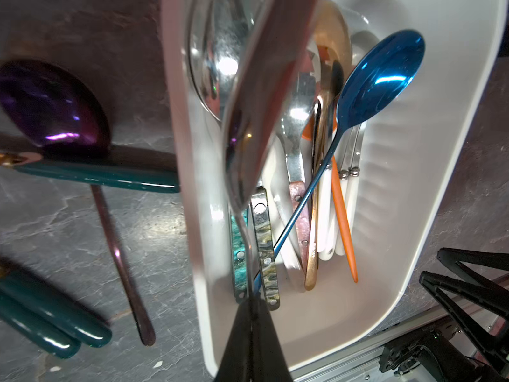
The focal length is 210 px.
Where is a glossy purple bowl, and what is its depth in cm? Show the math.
Location: (50, 105)
Edge pixels: (26, 135), (82, 83)
Size in pixels = √((82 - 26)² + (135 - 83)²) = 76 px
True size ≈ 3.5 cm
Distance = focal length · true size / size in pixels = 210 · 3.5 / 76 = 9.7 cm
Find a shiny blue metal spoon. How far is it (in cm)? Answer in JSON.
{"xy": [381, 76], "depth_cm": 12.1}
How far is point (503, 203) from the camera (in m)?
0.324
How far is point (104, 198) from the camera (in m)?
0.136
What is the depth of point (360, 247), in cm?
20.7
